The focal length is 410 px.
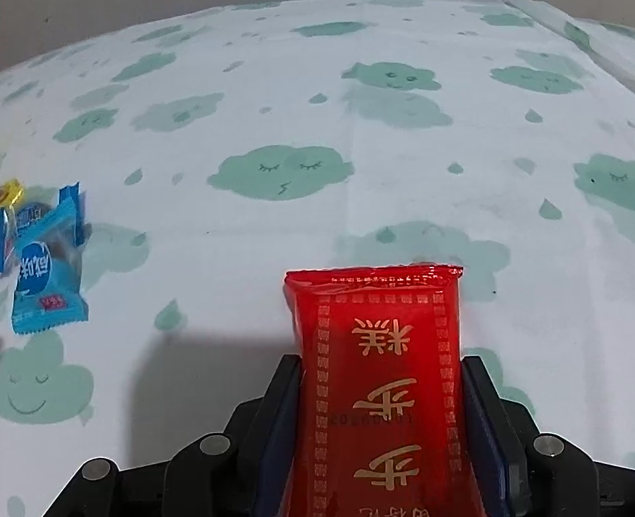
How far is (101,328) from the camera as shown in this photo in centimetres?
15.3

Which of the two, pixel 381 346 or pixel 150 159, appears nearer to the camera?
pixel 381 346

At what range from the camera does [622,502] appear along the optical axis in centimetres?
5.3

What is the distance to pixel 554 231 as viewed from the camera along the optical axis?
0.157 m

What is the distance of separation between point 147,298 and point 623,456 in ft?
0.607

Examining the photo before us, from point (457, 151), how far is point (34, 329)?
0.224 meters

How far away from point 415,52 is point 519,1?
8.53 inches

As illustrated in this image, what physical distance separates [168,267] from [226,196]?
46 millimetres

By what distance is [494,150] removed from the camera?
0.197m

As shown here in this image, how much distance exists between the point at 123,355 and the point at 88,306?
0.116 ft

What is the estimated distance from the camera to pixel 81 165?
23.8 cm

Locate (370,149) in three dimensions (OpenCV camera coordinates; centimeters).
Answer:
(2.6, -5.5, 20.5)

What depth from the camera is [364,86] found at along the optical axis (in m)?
0.252

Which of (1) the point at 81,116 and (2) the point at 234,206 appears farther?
(1) the point at 81,116

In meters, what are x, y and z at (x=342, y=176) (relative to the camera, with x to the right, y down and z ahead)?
(0.012, -0.039, 0.194)

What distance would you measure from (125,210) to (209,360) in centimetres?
10.5

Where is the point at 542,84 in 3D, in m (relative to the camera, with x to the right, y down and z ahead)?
(0.156, -0.126, 0.243)

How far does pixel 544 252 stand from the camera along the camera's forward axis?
150 mm

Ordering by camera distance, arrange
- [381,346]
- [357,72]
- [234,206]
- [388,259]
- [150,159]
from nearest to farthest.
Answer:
[381,346]
[388,259]
[234,206]
[150,159]
[357,72]

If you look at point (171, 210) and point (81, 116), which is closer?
point (171, 210)

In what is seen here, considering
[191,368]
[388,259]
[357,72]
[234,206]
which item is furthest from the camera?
[357,72]

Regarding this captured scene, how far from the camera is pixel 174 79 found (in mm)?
303

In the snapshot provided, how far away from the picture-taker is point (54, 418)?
0.128 m
